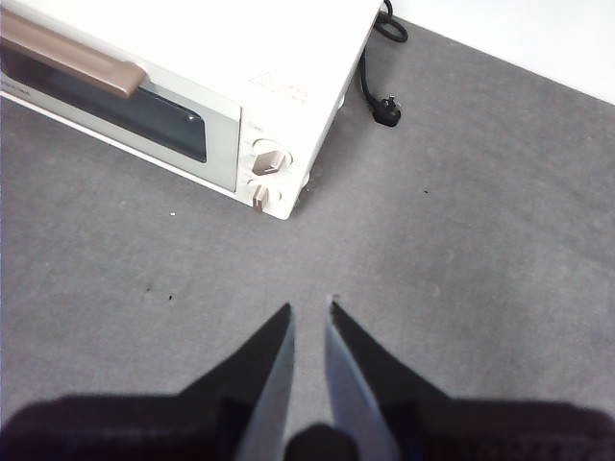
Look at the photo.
Relative to the camera, is the oven located at column 288, row 59 nearer than the spot at column 321, row 347? yep
What distance separates the spot at column 285, row 221 from the camera? A rough figure will do. approx. 521 mm
what is distance of the spot at column 359, row 423 to the camera
A rough figure will do. approx. 88 mm
Report the depth value at the spot at column 185, row 185. A rough figure will do. approx. 510 mm
how far away is the spot at column 86, row 115 from the camera in this shot
A rough figure will do. approx. 450 mm
